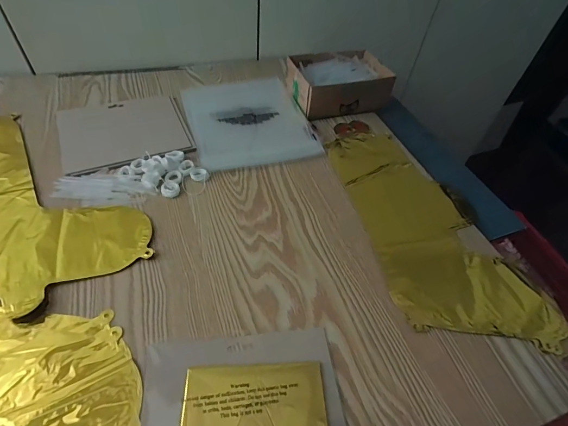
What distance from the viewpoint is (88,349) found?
361mm

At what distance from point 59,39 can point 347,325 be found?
734mm

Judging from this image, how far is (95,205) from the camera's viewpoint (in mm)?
490

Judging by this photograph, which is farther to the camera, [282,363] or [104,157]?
[104,157]

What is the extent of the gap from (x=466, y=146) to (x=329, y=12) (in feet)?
2.516

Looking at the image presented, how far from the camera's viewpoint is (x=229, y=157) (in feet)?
1.878

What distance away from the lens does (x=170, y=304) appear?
0.402 metres

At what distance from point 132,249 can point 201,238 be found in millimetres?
88

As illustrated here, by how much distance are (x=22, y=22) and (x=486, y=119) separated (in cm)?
145.7

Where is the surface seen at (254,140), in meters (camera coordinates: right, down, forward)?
(-0.052, -0.129, 0.603)

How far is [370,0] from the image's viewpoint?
97.3 cm

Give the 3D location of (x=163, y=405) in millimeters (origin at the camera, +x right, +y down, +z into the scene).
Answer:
(-116, 186, 328)

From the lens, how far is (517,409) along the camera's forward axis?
1.175ft

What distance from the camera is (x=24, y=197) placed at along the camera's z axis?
0.486 metres

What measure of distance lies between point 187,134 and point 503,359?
1.843ft

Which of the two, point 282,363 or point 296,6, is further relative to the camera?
point 296,6

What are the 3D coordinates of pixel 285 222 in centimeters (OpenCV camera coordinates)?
(0.3, 1.4, 49.8)

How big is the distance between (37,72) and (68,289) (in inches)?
20.75

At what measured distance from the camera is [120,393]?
338mm

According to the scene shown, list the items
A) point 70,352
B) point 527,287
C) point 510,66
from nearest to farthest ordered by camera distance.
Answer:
point 70,352 → point 527,287 → point 510,66

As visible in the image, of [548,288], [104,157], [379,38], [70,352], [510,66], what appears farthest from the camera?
[510,66]

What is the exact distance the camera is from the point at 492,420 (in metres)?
0.350

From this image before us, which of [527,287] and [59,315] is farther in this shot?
[527,287]
